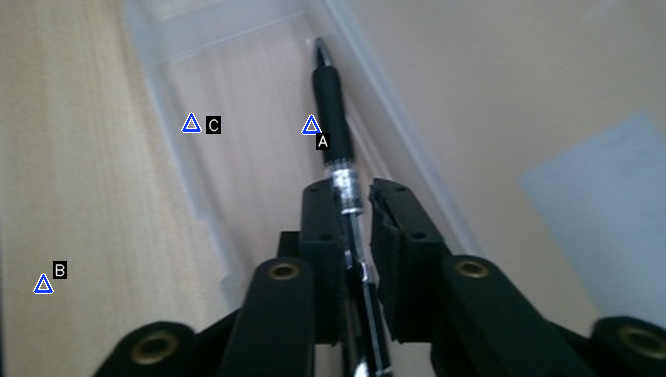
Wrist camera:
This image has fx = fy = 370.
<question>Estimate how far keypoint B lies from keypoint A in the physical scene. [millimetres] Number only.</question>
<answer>110</answer>
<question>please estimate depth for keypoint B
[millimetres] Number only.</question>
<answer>125</answer>
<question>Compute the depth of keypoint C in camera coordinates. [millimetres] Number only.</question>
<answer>144</answer>
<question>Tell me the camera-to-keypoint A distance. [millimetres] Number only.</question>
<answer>148</answer>
